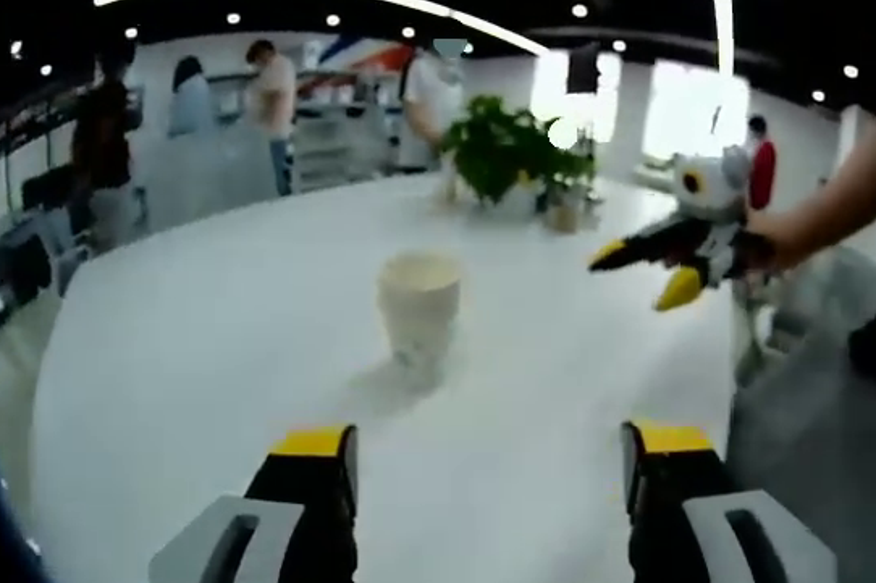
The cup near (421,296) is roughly 6.3 cm across.
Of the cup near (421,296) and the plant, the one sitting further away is the plant.
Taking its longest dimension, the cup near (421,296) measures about 13.4 cm.
